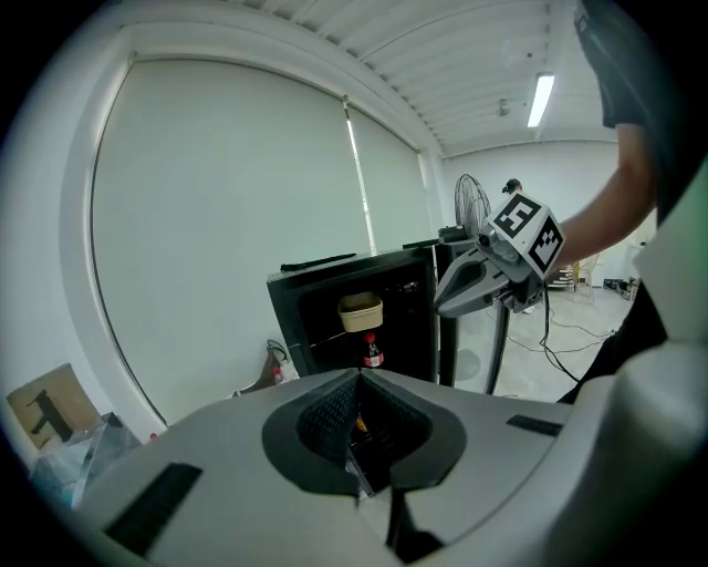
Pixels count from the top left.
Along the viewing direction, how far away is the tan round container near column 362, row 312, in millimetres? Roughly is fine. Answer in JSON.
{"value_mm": 386}
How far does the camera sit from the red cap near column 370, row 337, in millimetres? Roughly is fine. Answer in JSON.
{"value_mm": 471}
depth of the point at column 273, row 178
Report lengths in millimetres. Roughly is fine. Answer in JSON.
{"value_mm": 869}
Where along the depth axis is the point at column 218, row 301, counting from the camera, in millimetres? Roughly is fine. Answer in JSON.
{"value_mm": 689}
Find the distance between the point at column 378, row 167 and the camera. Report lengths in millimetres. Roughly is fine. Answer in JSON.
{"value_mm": 1590}
